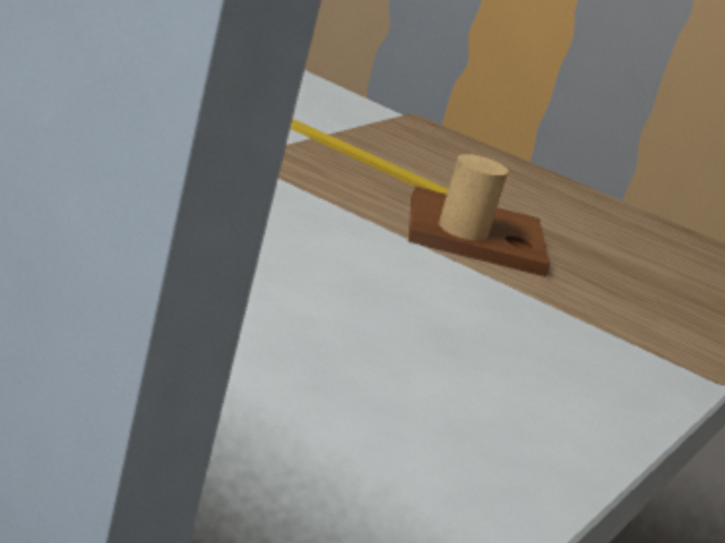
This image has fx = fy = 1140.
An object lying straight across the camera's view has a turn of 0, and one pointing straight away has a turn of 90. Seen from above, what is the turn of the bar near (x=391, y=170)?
33 degrees
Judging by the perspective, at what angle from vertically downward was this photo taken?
66 degrees
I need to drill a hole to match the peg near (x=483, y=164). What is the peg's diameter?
1.3 inches
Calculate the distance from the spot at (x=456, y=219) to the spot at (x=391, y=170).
4.7 inches
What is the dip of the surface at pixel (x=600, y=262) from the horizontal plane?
0 degrees
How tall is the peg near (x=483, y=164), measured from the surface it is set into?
1.8 inches
